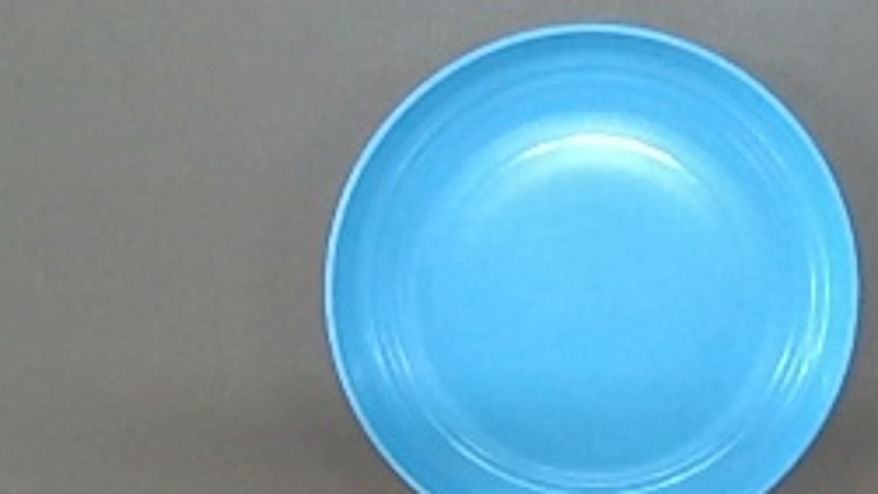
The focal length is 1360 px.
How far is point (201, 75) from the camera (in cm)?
51.2
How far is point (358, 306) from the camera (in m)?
0.511
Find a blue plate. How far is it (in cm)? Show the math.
Pixel: (592, 282)
Endpoints: (404, 102), (778, 476)
Apparent size = sqrt((778 - 404)**2 + (476 - 102)**2) = 529 px
Real size ~ 19.7 cm
Depth = focal length * real size / apparent size = 1360 * 19.7 / 529 = 50.6 cm
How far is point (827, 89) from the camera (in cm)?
50.9
